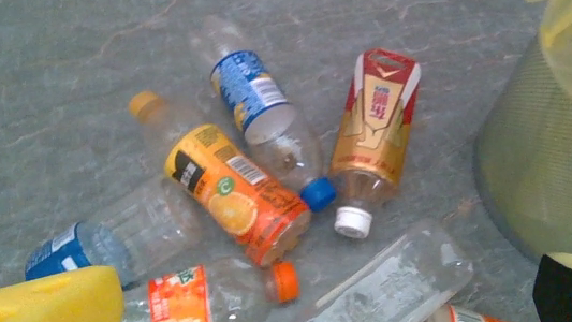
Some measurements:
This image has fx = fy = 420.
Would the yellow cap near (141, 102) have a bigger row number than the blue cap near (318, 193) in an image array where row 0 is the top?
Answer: No
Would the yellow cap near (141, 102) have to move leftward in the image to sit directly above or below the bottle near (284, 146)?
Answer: No
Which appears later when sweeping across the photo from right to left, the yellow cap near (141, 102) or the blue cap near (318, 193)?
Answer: The yellow cap
